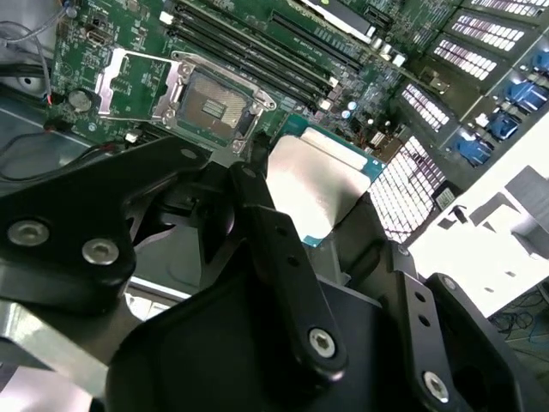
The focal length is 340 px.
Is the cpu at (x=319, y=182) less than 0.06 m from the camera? no
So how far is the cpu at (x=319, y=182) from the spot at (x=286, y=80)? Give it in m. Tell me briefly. About 0.187 m.
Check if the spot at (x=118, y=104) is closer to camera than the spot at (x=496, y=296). yes
